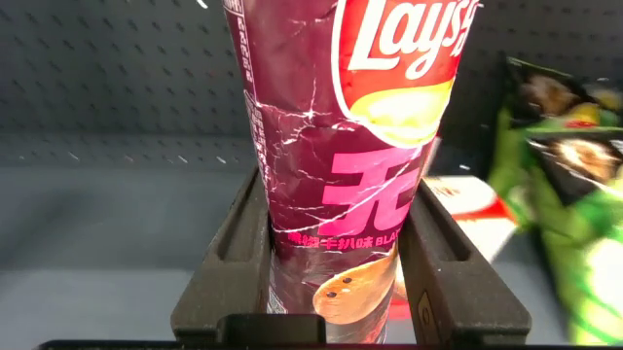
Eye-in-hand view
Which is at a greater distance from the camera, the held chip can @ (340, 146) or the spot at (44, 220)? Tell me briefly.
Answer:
It would be the spot at (44, 220).
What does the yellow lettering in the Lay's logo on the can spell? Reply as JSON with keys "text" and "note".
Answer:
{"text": "Lay's", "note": "the logo lettering is white, not yellow"}
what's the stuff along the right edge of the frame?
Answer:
green packets, likely snack bags
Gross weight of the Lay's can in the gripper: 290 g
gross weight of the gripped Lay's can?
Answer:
290 g
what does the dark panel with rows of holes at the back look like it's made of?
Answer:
perforated metal
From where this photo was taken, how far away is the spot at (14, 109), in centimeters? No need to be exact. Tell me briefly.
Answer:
The camera is 40 cm from the spot at (14, 109).
